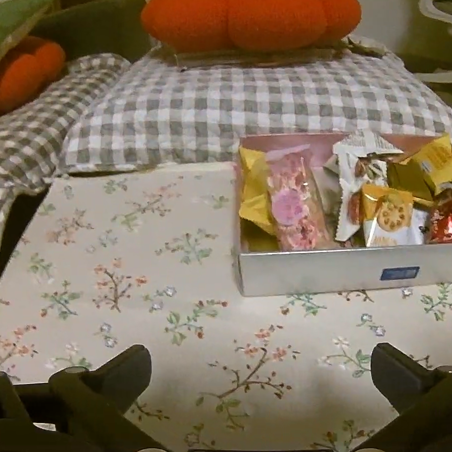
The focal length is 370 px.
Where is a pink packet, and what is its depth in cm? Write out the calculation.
Position in the image: (298, 212)
Edges: (283, 149), (308, 249)
Size in pixels = sqrt((308 - 283)**2 + (249 - 149)**2) = 103 px
Real size ~ 8.2 cm
Distance = focal length * real size / size in pixels = 370 * 8.2 / 103 = 29.5 cm
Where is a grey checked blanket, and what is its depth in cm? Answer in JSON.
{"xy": [162, 113], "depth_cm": 41.5}
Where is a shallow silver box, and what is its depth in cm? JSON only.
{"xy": [362, 268], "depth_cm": 27.4}
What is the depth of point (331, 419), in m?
0.218
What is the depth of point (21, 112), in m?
0.457
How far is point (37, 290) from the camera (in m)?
0.291
